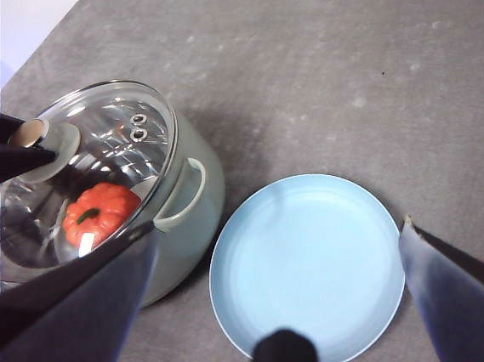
The orange pumpkin near (x=100, y=212), relative to the gripper: left side or right side?
A) left B) right
A)
how far r the fingers from the steamer near (x=199, y=200)
A) 12.1 cm B) 22.3 cm
B)
How far in front of the tool tip does the orange pumpkin near (x=100, y=212) sit along the gripper's axis, ignoring sideways offset?
A) 22.9 cm B) 10.5 cm C) 15.5 cm D) 33.9 cm
A)
Say whether the plate near (x=307, y=311) is less than 70 cm from the pincer tips.
A) No B) Yes
B)
